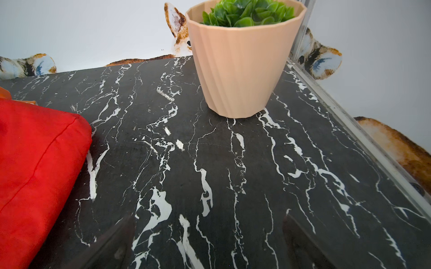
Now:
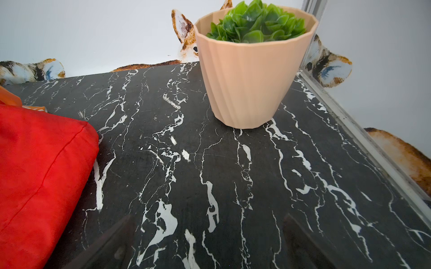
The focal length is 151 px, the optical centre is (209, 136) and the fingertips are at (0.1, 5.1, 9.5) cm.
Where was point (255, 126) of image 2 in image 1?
[248, 115]
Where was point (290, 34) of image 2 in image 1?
[279, 21]
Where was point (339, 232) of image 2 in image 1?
[328, 212]
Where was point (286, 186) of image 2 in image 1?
[278, 171]
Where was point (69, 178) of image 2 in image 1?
[61, 168]
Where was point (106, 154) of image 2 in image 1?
[99, 146]
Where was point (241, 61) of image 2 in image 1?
[231, 46]
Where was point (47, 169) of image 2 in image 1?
[38, 160]
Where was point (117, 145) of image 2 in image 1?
[110, 137]
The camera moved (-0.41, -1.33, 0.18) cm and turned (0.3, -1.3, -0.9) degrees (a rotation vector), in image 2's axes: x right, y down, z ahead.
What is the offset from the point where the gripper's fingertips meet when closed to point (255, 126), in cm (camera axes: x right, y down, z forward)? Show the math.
In image 1: (248, 115)
Lens distortion: small, but non-square pixels can throw off triangulation
Estimated depth ≈ 22.6 cm
Right of the camera = (x − centre x) × depth / focal length = (255 − 209) × 22.6 / 151 = 6.9 cm
Down from the camera = (y − centre y) × depth / focal length = (126 − 136) × 22.6 / 151 = -1.5 cm
Offset = (right, down, depth) − fingertips = (6.9, -1.5, 22.6) − (0.1, 5.1, 9.5) = (6.8, -6.6, 13.1) cm
Between the fingers? no
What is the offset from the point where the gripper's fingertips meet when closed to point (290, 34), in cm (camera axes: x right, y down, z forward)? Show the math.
In image 1: (279, 21)
Lens distortion: small, but non-square pixels can throw off triangulation
Estimated depth ≈ 16.6 cm
Right of the camera ≈ 8.9 cm
Down from the camera ≈ -10.5 cm
Offset = (right, down, depth) − fingertips = (8.9, -10.5, 16.6) − (0.1, 5.1, 9.5) = (8.8, -15.6, 7.1) cm
Between the fingers? no
